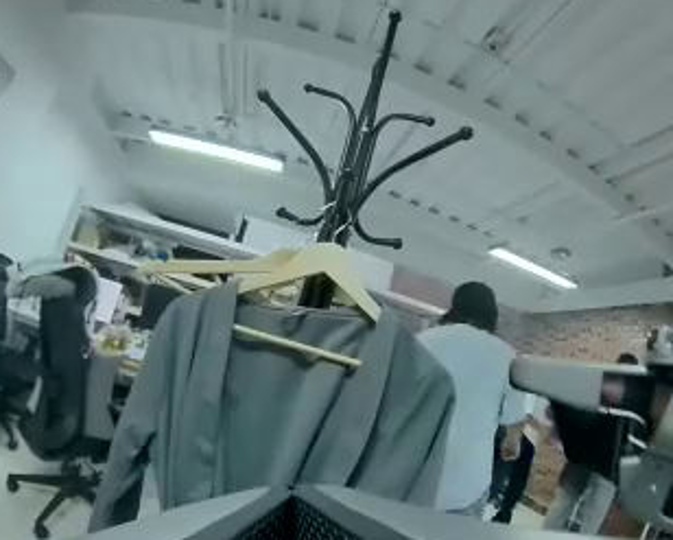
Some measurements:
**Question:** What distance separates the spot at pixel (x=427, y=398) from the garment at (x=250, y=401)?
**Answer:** 9.4in

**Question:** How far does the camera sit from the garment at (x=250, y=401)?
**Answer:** 16.4in

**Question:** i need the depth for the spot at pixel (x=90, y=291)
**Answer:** 42.1in

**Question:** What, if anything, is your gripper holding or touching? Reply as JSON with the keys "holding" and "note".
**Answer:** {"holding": null, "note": "Nothing can be seen held in the gripper."}

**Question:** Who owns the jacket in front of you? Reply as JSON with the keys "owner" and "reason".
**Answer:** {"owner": null, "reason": "I can't tell from the photo who owns it."}

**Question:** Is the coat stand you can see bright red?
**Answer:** No, it's black.

